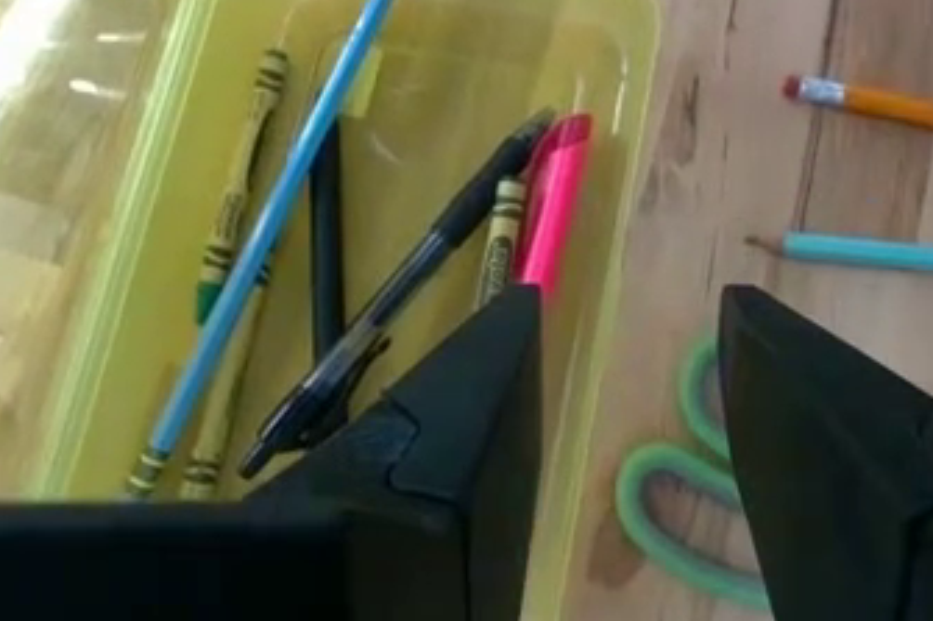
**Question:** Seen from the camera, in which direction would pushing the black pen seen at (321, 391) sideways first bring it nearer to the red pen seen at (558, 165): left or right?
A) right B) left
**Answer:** A

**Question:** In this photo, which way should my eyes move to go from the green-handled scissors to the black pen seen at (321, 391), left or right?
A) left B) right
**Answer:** A

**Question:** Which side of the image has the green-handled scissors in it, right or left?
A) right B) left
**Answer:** A

